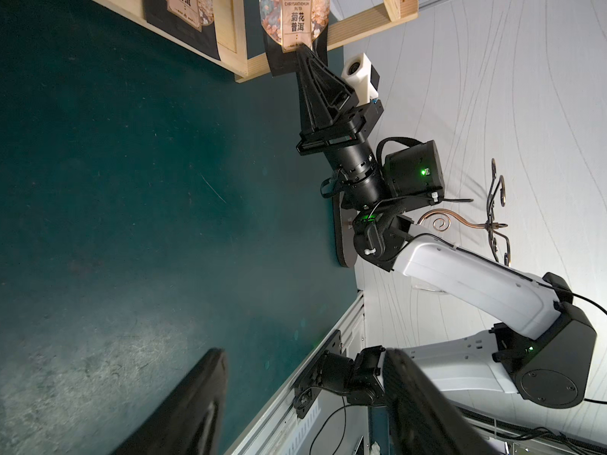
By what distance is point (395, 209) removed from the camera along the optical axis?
318mm

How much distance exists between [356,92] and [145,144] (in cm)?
23.2

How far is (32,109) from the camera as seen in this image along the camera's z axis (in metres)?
0.179

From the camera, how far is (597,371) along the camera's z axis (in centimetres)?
56.9

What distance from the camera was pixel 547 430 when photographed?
2.071 feet

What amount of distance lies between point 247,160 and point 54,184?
0.703 feet

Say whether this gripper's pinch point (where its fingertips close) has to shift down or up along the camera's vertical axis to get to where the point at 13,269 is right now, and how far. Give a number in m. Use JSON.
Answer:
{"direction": "up", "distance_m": 0.021}

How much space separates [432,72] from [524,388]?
0.647 m

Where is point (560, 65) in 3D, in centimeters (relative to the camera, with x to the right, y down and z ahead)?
(54.7, -32.3, 52.3)

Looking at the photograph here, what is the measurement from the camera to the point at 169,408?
0.068m

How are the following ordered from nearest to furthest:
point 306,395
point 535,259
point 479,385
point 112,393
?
point 112,393 → point 479,385 → point 306,395 → point 535,259

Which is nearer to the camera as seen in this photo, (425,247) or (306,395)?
(425,247)

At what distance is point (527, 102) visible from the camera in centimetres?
55.7

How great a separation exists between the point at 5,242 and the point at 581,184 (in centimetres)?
87.6

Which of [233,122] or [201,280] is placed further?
[233,122]

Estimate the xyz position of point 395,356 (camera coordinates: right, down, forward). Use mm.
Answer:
(35, 46, 97)

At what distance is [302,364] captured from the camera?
0.499 meters

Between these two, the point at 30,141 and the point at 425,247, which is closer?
the point at 30,141

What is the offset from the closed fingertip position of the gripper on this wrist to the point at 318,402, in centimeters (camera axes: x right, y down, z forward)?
(3.2, 29.7, 45.3)

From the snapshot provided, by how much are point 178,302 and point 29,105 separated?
192 millimetres

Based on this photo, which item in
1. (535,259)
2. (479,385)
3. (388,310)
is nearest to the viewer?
(479,385)

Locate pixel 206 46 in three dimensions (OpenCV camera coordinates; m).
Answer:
(-0.105, -0.184, 0.273)

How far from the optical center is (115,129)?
224 mm

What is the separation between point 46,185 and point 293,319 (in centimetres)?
37.6

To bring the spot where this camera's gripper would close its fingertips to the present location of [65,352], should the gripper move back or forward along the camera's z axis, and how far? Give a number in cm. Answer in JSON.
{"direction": "forward", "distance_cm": 10.1}

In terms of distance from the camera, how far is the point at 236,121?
1.136 feet

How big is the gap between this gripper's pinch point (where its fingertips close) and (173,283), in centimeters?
22.2
